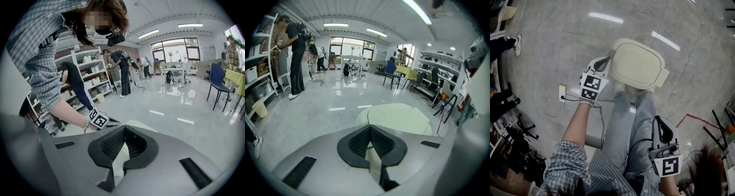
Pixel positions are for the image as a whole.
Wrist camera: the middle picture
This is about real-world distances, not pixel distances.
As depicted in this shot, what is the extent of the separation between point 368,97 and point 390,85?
138.9cm

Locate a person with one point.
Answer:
(297, 57)

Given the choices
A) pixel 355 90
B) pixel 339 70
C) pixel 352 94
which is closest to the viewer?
pixel 352 94

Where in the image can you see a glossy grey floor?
(321, 110)

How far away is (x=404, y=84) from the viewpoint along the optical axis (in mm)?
2048

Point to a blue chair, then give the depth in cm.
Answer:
(390, 75), 151.9 cm

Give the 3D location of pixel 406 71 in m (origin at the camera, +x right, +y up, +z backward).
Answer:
(1.235, 0.863, -1.650)

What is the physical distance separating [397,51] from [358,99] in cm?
693.8

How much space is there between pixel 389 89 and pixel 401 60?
1.531 m

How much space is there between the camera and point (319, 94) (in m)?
0.872

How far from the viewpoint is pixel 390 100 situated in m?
1.137

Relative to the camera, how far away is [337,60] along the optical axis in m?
3.546

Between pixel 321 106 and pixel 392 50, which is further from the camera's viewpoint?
pixel 392 50

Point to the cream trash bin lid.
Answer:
(398, 118)

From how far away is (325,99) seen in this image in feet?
2.621

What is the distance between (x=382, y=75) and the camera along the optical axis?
4079 mm

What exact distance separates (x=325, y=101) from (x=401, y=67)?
7.848ft

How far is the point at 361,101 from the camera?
3.056ft

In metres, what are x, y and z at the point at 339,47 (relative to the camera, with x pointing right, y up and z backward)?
(-2.154, 3.623, -3.191)

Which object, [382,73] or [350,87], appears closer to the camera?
[350,87]

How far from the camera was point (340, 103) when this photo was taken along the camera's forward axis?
78.7cm
